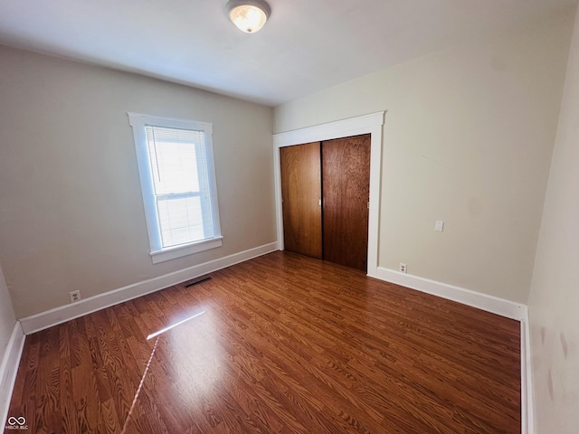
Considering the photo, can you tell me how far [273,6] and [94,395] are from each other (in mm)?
2841

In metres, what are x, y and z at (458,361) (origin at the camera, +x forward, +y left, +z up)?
(1.64, -1.23, -1.05)

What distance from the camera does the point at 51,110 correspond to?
2062mm

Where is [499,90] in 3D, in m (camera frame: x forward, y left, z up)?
(1.92, -1.80, 1.08)

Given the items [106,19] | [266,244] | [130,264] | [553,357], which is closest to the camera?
[553,357]

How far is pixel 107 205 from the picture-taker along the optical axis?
7.92 ft

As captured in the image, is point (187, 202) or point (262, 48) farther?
point (187, 202)

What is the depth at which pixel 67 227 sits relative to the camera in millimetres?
2213

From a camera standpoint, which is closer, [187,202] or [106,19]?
[106,19]

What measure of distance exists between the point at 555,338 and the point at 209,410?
183 cm

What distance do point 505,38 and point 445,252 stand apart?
1935 millimetres

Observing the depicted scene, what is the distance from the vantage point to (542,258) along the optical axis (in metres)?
1.64

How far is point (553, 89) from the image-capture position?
172cm

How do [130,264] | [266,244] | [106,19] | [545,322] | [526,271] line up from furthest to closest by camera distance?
[266,244] → [130,264] → [526,271] → [106,19] → [545,322]

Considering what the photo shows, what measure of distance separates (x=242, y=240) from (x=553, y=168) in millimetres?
3511

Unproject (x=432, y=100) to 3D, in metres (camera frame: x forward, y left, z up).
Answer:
(2.27, -1.45, 1.17)

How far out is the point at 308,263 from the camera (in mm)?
3574

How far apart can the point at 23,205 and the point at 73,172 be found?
468 millimetres

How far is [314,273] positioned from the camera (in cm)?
319

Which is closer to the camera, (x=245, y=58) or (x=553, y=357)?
(x=553, y=357)

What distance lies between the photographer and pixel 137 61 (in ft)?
7.23

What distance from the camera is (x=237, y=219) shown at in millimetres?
3615

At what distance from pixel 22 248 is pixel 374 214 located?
11.8 ft
